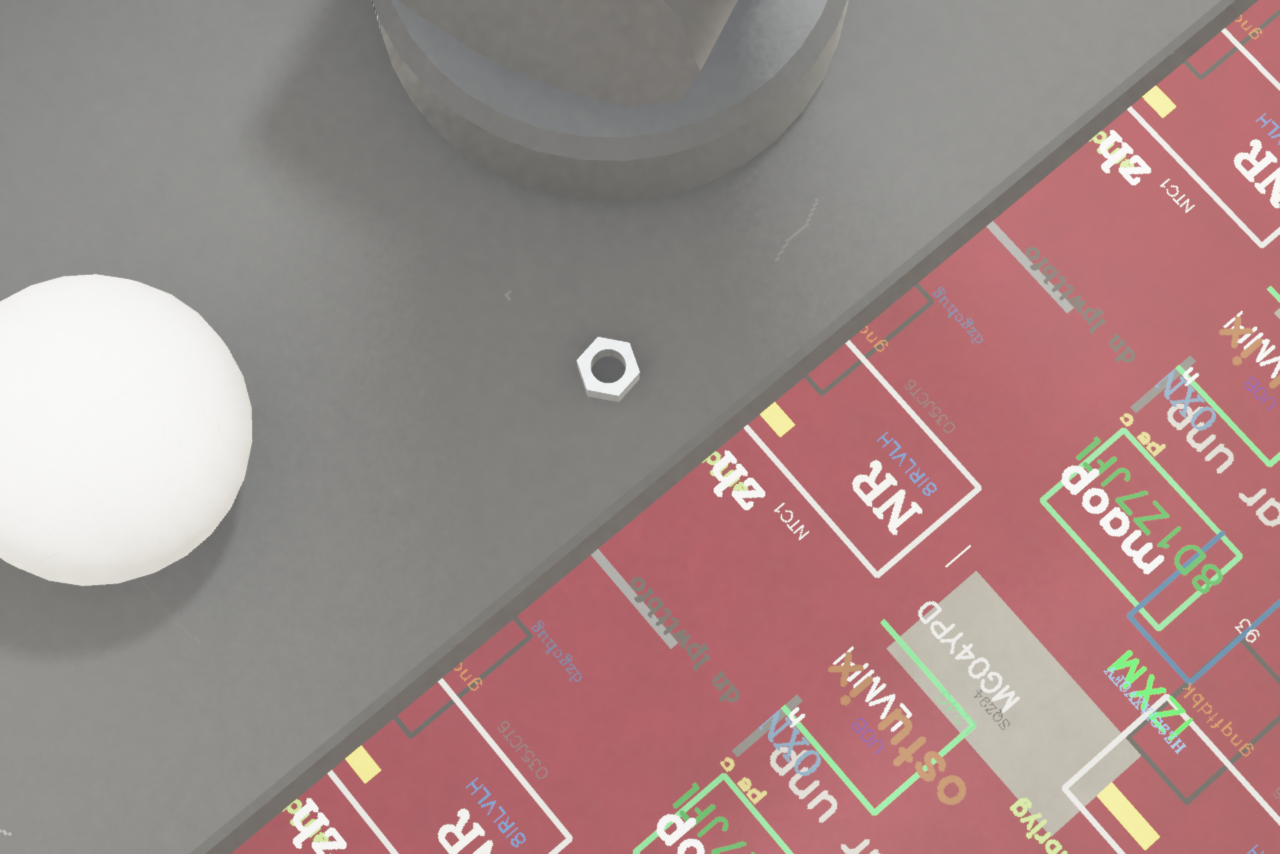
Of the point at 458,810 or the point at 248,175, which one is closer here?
the point at 248,175

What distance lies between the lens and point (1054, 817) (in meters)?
1.331

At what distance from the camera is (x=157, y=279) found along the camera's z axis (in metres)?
0.464

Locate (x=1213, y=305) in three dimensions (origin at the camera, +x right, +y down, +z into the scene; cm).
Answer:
(41.5, -8.8, 141.4)

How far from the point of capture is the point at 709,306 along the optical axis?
0.463m

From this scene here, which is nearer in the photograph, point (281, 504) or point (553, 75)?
point (553, 75)

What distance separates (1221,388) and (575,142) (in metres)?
1.056

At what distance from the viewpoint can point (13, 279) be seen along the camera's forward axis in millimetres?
464

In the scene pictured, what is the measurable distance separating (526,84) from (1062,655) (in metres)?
0.999

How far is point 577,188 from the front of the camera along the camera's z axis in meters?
0.457

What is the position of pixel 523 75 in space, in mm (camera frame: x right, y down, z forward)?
(-26, -79, 439)

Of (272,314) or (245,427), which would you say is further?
(272,314)

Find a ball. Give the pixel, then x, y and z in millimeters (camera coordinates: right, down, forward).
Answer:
(113, 430), at (-105, 1, 391)

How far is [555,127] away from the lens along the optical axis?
17.17 inches

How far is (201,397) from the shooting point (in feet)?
1.323

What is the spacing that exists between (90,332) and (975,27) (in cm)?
22.5

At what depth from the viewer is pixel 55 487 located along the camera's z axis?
1.280 ft

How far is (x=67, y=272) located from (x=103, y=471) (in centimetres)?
9.1
